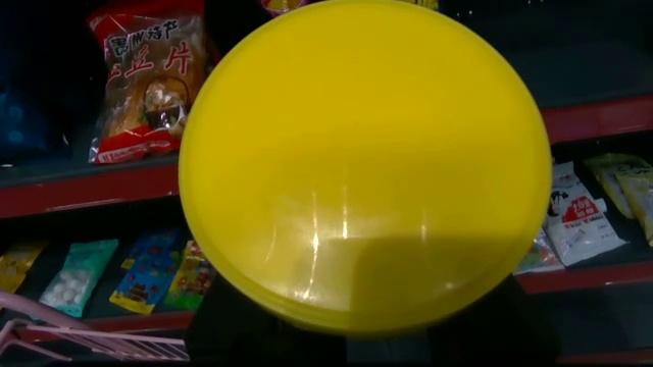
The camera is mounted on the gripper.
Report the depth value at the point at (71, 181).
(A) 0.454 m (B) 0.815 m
(A)
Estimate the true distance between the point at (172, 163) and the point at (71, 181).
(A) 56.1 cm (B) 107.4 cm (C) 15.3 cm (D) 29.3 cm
(C)
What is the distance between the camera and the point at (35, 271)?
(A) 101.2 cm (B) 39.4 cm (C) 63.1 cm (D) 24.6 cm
(A)
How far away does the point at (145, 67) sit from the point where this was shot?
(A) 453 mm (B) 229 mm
(A)
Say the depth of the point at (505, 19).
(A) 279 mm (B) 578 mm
(B)
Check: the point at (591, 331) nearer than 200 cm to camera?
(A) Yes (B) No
(A)
